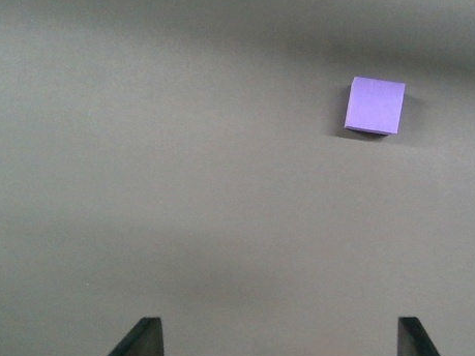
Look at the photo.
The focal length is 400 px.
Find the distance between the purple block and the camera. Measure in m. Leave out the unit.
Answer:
0.480
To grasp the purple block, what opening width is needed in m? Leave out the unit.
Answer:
0.062
